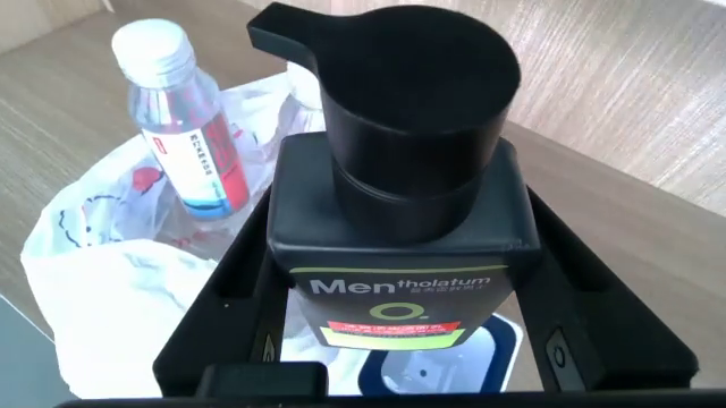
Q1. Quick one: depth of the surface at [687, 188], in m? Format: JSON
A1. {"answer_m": 0.371}

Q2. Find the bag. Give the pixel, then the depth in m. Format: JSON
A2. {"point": [102, 272], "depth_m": 0.225}

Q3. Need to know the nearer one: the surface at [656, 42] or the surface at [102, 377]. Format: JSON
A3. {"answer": "surface at [102, 377]"}

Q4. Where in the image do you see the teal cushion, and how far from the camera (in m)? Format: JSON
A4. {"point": null, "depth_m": null}

